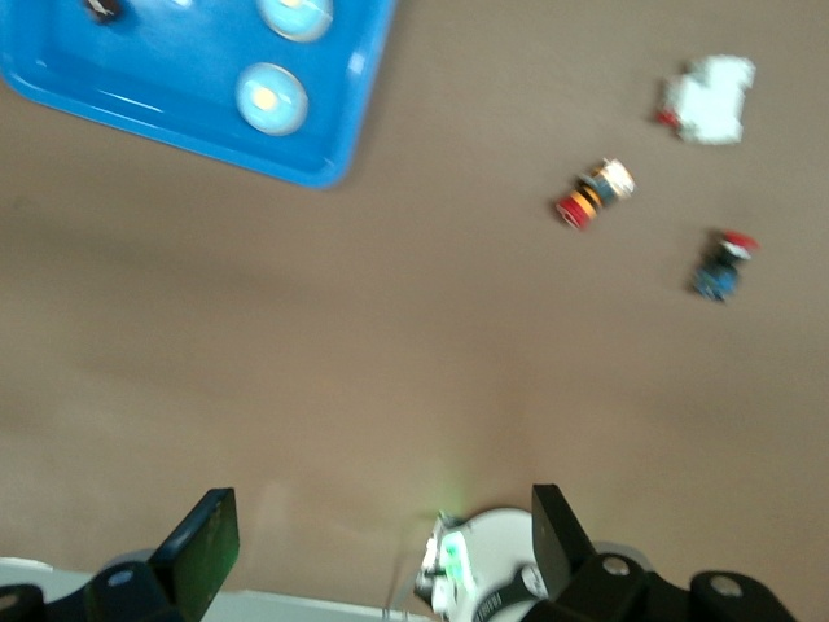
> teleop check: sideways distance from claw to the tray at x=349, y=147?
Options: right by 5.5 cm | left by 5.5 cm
left by 5.5 cm
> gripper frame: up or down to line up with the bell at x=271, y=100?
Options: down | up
up
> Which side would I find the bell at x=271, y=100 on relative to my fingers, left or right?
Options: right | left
left
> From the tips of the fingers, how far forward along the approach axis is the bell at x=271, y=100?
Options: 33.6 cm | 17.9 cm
33.6 cm
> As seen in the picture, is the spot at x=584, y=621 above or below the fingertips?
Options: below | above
below
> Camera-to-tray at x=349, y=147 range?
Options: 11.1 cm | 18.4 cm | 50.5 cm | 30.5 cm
50.5 cm
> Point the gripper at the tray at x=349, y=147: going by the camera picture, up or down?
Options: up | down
up
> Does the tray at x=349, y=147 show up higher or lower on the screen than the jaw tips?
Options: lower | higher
higher
